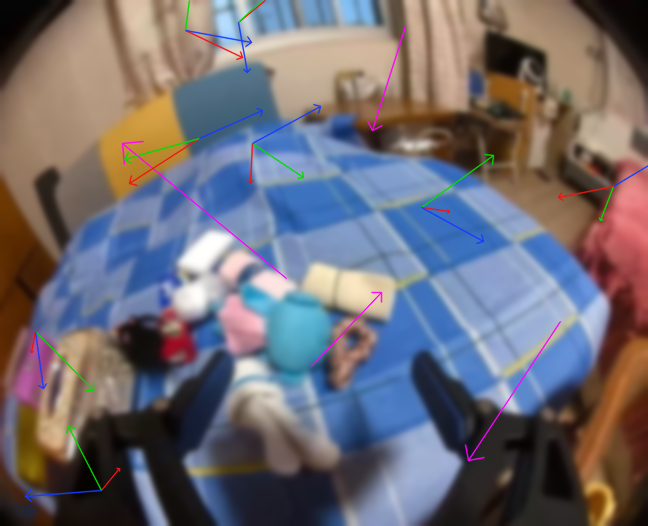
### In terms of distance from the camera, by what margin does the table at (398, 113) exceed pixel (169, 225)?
Approx. 19.3 cm.

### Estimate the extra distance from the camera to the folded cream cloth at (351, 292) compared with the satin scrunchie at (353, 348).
Approx. 3.5 cm.

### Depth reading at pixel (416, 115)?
Approx. 72.3 cm.

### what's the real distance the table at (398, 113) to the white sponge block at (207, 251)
Approx. 84.5 cm.

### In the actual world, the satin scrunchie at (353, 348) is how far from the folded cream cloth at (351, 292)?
Approx. 6.2 cm.

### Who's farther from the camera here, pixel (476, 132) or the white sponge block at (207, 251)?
Pixel (476, 132).

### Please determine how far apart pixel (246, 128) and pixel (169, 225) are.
Approx. 47.3 cm.

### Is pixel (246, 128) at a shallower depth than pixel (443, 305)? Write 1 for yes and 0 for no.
0

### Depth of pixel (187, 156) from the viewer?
Approx. 75.6 cm.

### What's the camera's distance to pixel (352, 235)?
Approx. 35.4 cm.

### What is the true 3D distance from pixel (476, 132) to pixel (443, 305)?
Approx. 157.9 cm.

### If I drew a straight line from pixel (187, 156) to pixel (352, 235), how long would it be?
Approx. 80.0 cm.

